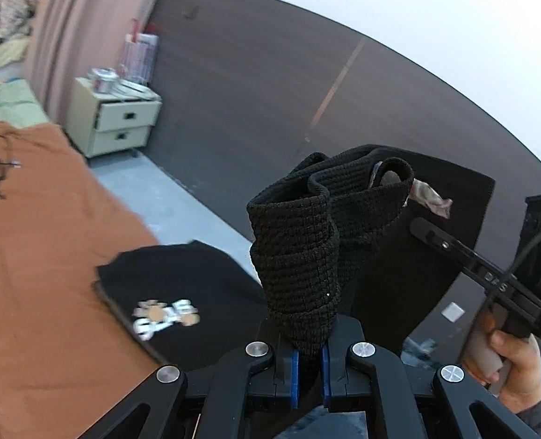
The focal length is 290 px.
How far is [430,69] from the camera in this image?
83.8cm

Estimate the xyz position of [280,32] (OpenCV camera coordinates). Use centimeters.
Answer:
(2.0, -77.7, 101.6)

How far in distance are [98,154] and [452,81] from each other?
5.420ft

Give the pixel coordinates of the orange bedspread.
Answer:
(24, 290)

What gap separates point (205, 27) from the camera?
1.148 metres

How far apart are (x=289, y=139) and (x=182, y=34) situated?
0.829m

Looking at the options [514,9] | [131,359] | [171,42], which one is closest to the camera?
[131,359]

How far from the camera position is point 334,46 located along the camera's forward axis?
0.952 m

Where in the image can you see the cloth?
[402,267]

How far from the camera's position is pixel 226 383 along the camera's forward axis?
0.066m

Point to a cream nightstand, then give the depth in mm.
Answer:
(118, 117), 1196 mm

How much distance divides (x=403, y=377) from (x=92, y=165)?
1.619 meters

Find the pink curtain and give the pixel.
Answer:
(80, 10)

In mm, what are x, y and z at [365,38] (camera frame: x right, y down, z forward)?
(344, -696, 892)

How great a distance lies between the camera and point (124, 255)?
0.479 meters

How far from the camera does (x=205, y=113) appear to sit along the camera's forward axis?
128.9cm

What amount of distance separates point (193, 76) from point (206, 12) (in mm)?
345

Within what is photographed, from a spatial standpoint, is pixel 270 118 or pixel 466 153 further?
pixel 270 118

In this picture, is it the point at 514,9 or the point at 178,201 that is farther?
the point at 178,201

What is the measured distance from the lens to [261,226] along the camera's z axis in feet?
0.259

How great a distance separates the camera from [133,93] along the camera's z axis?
48.04 inches
